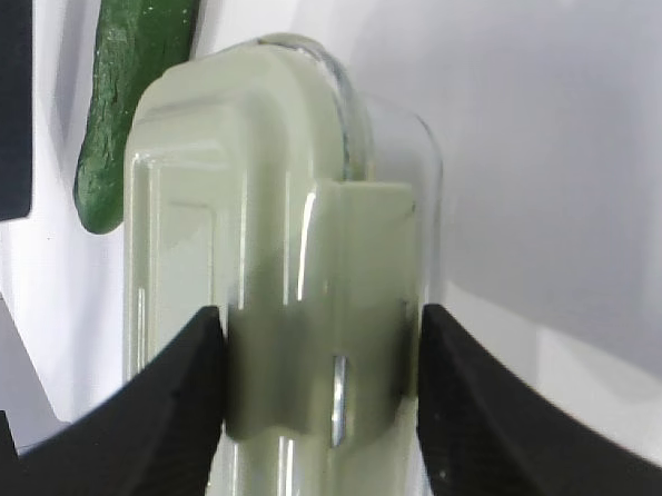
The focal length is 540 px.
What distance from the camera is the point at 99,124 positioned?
0.280m

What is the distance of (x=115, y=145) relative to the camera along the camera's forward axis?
282 mm

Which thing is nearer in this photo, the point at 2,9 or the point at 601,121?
the point at 601,121

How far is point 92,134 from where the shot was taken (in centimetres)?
28.6

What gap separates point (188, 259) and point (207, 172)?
0.077 ft

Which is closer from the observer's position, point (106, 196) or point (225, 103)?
point (225, 103)

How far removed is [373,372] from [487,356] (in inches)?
0.86

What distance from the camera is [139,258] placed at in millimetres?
153

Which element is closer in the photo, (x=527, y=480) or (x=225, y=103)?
(x=527, y=480)

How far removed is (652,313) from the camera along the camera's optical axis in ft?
0.363

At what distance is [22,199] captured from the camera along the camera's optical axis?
305 mm

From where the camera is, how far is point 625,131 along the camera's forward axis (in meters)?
0.111

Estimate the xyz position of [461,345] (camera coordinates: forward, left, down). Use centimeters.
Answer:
(10.0, -2.4, 1.8)

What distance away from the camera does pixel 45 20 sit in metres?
0.462

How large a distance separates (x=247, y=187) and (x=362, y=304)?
3.1 centimetres

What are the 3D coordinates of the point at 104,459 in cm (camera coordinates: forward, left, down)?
(6.8, 2.8, 2.6)

